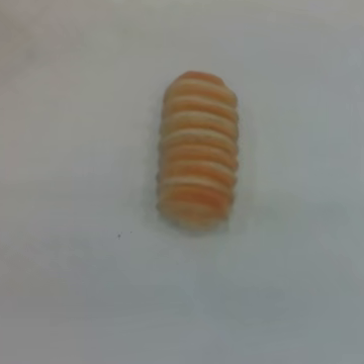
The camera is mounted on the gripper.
Side to side, the width of the bread at (198, 151) is about 6.3 cm.
The camera sees the bread at (198, 151) at a depth of 46.8 cm.
